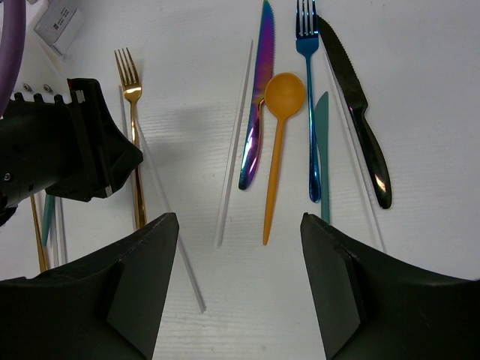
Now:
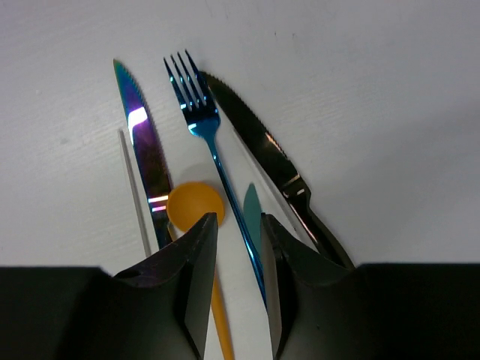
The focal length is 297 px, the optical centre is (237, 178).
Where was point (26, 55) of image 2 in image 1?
out of view
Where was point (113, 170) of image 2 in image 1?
[238, 63]
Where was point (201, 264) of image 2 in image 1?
on the gripper
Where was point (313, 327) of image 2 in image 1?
on the gripper
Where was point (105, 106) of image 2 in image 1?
[248, 24]
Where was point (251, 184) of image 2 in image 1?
[326, 92]
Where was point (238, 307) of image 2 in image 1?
[289, 178]
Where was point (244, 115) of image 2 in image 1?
[336, 46]
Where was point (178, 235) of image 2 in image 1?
[264, 114]
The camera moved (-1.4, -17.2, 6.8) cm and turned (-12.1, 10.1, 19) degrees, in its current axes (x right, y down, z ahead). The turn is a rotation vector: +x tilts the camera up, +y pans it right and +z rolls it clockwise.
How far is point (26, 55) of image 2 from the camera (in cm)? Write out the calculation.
In image 1: out of view, so can't triangulate
Estimated depth ≈ 21.0 cm
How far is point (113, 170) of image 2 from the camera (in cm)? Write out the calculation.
In image 1: (238, 63)
Lens distortion: small
Corrected for the turn = (238, 63) rotated by (12.1, -10.1, -19) degrees = (128, -4)
Disparity in y = -4 - 170 = -174 px
Pixels from centre = -4 - 178 = -182 px
Depth = (focal length * move down - pixels from centre * move ahead) / disparity = (297 * (-17.2) - (-182) * 6.8) / (-174) = (-5108.4 - (-1237.6)) / (-174) = -3870.8 / (-174) = 22.2 cm
